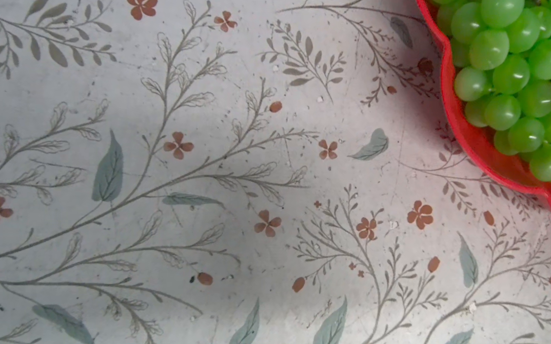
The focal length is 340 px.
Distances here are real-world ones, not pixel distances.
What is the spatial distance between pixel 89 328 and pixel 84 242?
0.04m

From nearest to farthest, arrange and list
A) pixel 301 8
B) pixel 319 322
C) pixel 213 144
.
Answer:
pixel 319 322
pixel 213 144
pixel 301 8

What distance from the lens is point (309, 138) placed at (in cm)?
20.7

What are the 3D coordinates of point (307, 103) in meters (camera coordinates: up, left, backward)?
(0.038, -0.021, -0.212)

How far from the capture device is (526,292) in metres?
0.19

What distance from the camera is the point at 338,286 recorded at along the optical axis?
0.618 ft

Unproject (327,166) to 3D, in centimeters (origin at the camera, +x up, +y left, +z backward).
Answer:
(0.2, -3.2, -20.4)

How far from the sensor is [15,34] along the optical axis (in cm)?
21.1

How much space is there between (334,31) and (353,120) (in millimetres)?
56

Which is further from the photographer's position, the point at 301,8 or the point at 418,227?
the point at 301,8

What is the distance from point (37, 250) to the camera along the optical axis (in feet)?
0.61

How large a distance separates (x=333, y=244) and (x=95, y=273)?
0.400 ft

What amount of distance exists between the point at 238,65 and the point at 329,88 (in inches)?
2.14

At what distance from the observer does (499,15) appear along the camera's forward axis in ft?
0.50

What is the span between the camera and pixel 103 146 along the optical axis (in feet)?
0.66

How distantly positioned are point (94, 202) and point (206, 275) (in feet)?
0.21

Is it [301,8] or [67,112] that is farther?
[301,8]

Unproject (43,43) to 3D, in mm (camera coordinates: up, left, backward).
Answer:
(61, 118, -211)

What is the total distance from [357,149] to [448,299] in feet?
0.33

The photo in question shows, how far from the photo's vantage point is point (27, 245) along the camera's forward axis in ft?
0.61

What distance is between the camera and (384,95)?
0.22 meters

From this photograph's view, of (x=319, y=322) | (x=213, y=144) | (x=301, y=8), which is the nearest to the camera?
(x=319, y=322)
